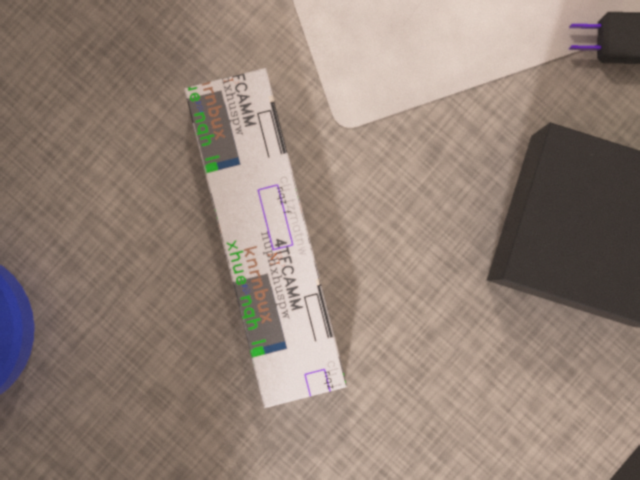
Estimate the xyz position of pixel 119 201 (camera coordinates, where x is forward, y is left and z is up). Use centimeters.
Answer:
(66.6, 11.8, 2.3)

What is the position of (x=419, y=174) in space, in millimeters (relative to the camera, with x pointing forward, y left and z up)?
(668, -59, 39)

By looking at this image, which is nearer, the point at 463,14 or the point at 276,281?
the point at 276,281

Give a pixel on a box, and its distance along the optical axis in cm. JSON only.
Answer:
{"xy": [265, 238], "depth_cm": 62.6}

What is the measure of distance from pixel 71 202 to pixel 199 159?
0.079m

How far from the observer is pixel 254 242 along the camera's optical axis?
0.626 m

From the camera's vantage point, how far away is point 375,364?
0.663 m

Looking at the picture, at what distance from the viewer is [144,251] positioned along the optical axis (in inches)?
26.17

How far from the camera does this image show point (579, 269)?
2.005 feet

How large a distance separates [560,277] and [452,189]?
91 mm

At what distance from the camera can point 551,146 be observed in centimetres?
61.4

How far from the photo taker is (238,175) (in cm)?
62.8

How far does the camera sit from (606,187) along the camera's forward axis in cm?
61.3

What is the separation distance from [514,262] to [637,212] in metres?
0.072

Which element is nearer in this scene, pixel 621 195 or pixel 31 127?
pixel 621 195

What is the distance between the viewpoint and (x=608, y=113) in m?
0.670

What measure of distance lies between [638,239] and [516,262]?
0.067 metres
